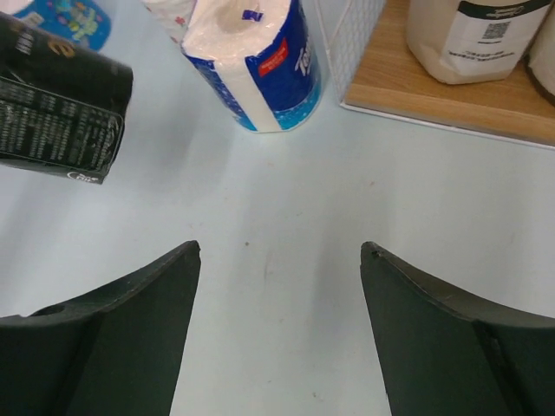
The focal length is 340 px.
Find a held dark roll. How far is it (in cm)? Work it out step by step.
Pixel: (61, 113)
Opposite edges: (42, 167), (68, 42)
Span in the image = √((68 - 42)² + (167 - 42)²) = 128 px
Physical span ≈ 8.3 cm
Distance = focal length × physical span / span in the image = 340 × 8.3 / 128 = 22.0 cm
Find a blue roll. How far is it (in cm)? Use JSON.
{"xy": [260, 61], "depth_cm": 26.5}
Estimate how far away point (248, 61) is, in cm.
26.4
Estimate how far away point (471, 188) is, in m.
0.29
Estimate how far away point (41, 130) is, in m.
0.21
